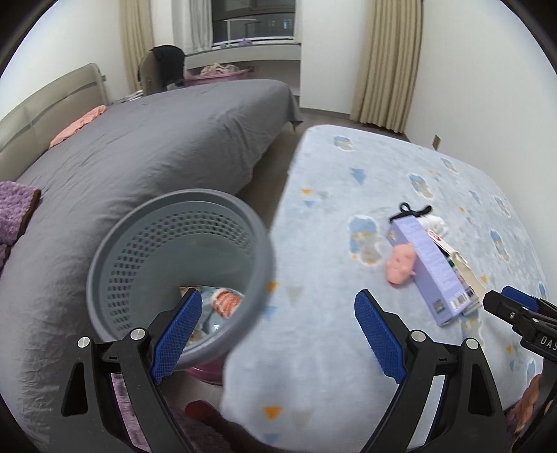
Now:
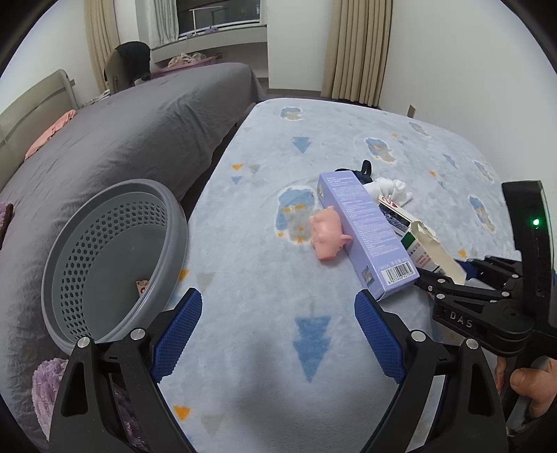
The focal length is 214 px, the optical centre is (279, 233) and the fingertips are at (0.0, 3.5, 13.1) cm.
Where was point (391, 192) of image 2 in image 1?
[436, 227]
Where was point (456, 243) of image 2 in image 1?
[479, 270]
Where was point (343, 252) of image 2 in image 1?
[411, 279]
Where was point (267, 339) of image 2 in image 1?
[350, 344]
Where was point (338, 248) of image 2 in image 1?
[408, 276]
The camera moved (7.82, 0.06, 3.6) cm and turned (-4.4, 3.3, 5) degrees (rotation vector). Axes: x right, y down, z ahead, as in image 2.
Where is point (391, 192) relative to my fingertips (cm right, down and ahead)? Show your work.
Same point in image 1: (436, 227)
Lens distortion: too large to triangulate
Depth ≈ 22.2 cm
Right of the camera ≈ 13.1 cm
Down from the camera ≈ -4.8 cm
From the fingertips = (right, down, depth) - fingertips = (13.1, -4.8, 22.2) - (0.0, 3.5, 13.1) = (13.1, -8.3, 9.1) cm
Between the fingers? no
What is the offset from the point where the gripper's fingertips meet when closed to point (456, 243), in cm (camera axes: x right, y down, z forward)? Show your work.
Same point in image 1: (479, 270)
Lens distortion: too large to triangulate
Depth ≈ 21.3 cm
Right of the camera ≈ 23.8 cm
Down from the camera ≈ 1.3 cm
From the fingertips = (right, down, depth) - fingertips = (23.8, 1.3, 21.3) - (0.0, 3.5, 13.1) = (23.8, -2.2, 8.2) cm
Between the fingers? no
